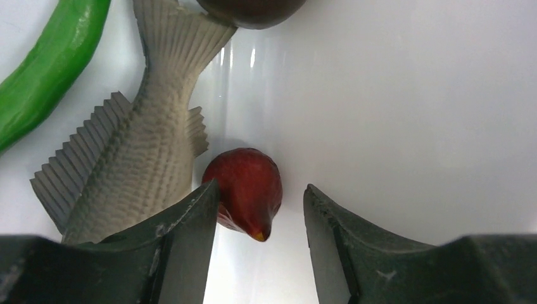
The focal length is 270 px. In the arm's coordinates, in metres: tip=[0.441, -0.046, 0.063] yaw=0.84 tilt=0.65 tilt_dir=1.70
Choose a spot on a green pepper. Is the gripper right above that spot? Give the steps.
Green pepper: pixel (36, 85)
Going straight down, the gripper lands at: (260, 189)
Gap right in the picture ≈ -0.089 m
Gap up in the picture ≈ 0.059 m
Picture right, in the arm's axes = (cos(yaw), sin(yaw)) = (cos(0.84), sin(0.84)) = (0.667, 0.745)
Picture up, in the arm's axes = (-sin(yaw), cos(yaw)) = (-0.745, 0.667)
Move = gap right × picture right + gap up × picture up = -0.089 × (0.667, 0.745) + 0.059 × (-0.745, 0.667) = (-0.103, -0.027) m
Goal = tip + move = (0.441, -0.046) + (-0.103, -0.027) = (0.338, -0.073) m
Length of the move = √((-0.103)² + (-0.027)²) = 0.106 m
Lined up (within 0.02 m)? 0.106 ≥ 0.02, so no
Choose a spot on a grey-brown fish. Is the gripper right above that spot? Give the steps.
Grey-brown fish: pixel (116, 177)
Going straight down, the gripper lands at: (260, 189)
Gap right in the picture ≈ -0.068 m
Gap up in the picture ≈ 0.014 m
Picture right, in the arm's axes = (cos(yaw), sin(yaw)) = (cos(0.84), sin(0.84)) = (0.667, 0.745)
Picture up, in the arm's axes = (-sin(yaw), cos(yaw)) = (-0.745, 0.667)
Move = gap right × picture right + gap up × picture up = -0.068 × (0.667, 0.745) + 0.014 × (-0.745, 0.667) = (-0.056, -0.041) m
Goal = tip + move = (0.441, -0.046) + (-0.056, -0.041) = (0.385, -0.087) m
Length of the move = √((-0.056)² + (-0.041)²) = 0.069 m
Lined up (within 0.02 m)? 0.069 ≥ 0.02, so no
